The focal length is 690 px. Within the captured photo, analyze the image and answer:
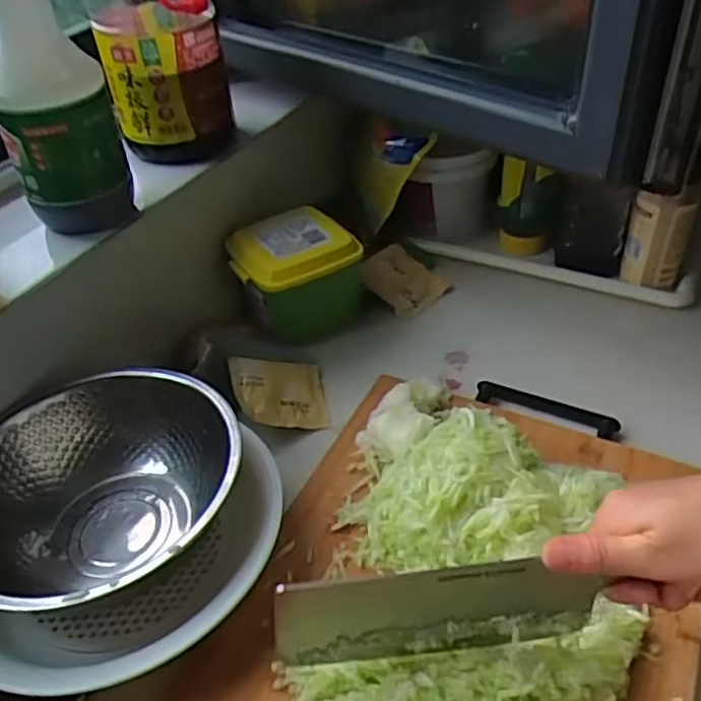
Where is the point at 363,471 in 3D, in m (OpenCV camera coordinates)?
(0.010, 0.098, 0.563)

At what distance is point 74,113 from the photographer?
530 mm

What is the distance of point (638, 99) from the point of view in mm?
500

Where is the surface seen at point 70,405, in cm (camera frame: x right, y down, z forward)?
(-22.6, 4.5, 56.1)

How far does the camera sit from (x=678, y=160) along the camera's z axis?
0.539m

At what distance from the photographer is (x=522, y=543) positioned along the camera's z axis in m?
0.457

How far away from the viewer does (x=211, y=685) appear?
1.459 feet

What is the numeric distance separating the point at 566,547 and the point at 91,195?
18.06 inches

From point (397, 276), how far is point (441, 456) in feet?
1.032

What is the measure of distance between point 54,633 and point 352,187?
52.0 centimetres

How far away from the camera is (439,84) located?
1.945 ft

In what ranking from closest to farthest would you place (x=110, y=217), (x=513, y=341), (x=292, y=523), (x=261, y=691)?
(x=261, y=691), (x=292, y=523), (x=110, y=217), (x=513, y=341)

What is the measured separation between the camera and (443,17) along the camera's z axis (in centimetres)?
90.6

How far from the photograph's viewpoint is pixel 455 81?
1.946 ft

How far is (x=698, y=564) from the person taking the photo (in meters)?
0.337

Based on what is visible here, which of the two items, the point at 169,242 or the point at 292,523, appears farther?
the point at 169,242

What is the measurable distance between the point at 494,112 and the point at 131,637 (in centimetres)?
47.3

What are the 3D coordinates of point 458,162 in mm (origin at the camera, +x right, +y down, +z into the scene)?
(117, -204, 753)

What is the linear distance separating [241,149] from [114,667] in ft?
1.620

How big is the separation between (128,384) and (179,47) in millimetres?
307

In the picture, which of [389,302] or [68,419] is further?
[389,302]

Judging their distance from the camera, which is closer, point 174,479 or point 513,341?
point 174,479

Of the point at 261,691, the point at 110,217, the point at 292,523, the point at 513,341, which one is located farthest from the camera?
the point at 513,341
